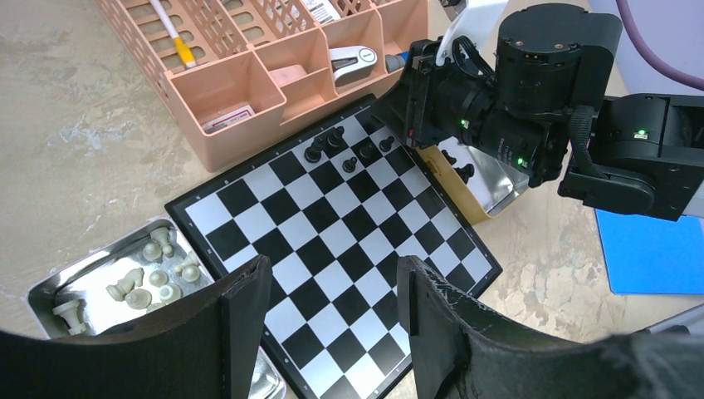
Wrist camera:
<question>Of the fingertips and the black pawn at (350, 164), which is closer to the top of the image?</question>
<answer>the black pawn at (350, 164)</answer>
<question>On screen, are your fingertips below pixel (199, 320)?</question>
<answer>no</answer>
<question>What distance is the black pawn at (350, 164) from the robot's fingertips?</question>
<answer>27.0 cm</answer>
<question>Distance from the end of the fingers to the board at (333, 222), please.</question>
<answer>24.6 cm</answer>
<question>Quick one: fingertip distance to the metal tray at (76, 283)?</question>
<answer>28.9 cm</answer>
